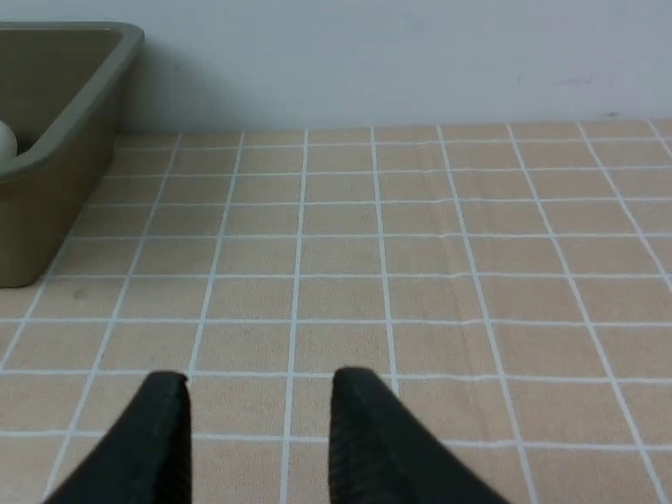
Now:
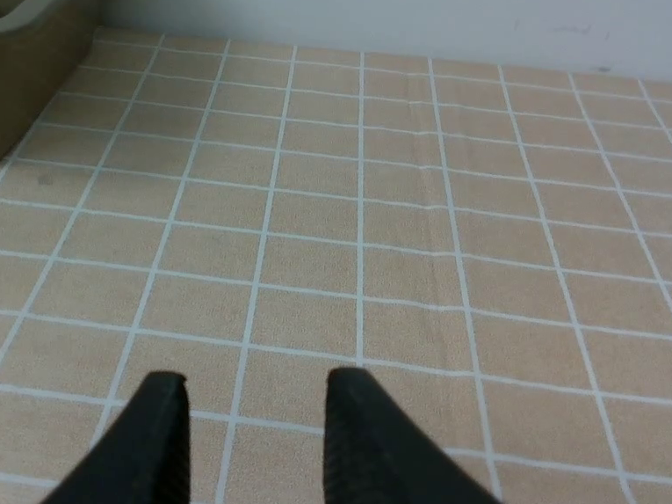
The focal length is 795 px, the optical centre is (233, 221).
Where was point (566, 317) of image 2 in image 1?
[601, 373]
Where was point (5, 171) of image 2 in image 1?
[42, 291]
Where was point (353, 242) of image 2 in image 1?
[382, 320]
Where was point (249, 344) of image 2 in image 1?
[290, 437]
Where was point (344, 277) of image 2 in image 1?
[376, 357]
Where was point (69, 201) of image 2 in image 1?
[105, 313]
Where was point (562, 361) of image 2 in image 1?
[603, 418]
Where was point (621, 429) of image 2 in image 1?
[670, 483]
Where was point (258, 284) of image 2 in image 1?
[293, 374]
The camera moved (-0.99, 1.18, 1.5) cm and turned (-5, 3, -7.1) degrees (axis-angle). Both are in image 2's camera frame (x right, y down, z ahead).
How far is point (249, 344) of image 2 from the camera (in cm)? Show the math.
In image 1: (290, 437)
Lens distortion: small
With the camera's turn undone = (290, 437) rotated by (5, -3, 7.1) degrees = (225, 367)
Disparity in x = 225 - 249 = -24 px
Pixels from centre = 225 - 233 = -8 px
Depth = (focal length * move right - pixels from centre * move ahead) / disparity = (795 * (-0.99) - (-8) * 1.5) / (-24) = (-787.05 - (-12)) / (-24) = -775.05 / (-24) = 32.3 cm
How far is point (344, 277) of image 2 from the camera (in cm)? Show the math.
In image 1: (376, 357)
Lens distortion: small
With the camera's turn undone = (376, 357) rotated by (5, -3, 7.1) degrees = (319, 300)
Disparity in x = 319 - 344 = -25 px
Pixels from centre = 319 - 233 = 86 px
Depth = (focal length * move right - pixels from centre * move ahead) / disparity = (795 * (-0.99) - 86 * 1.5) / (-25) = (-787.05 - 129) / (-25) = -916.05 / (-25) = 36.6 cm
